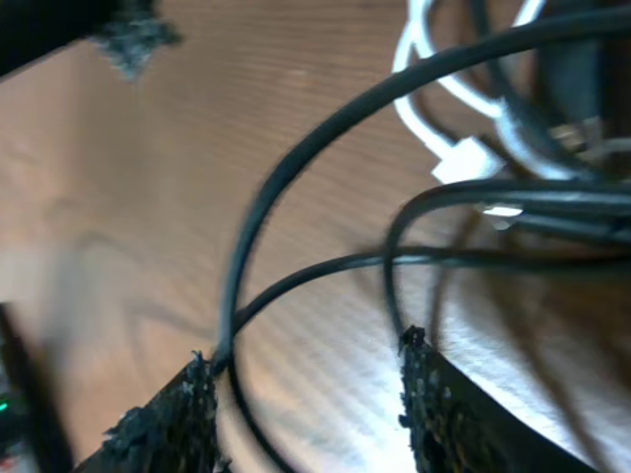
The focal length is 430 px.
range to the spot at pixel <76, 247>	35cm
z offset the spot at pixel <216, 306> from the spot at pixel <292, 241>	3cm
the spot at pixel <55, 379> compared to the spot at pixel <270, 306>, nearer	the spot at pixel <270, 306>
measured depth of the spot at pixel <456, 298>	13cm
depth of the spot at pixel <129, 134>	28cm
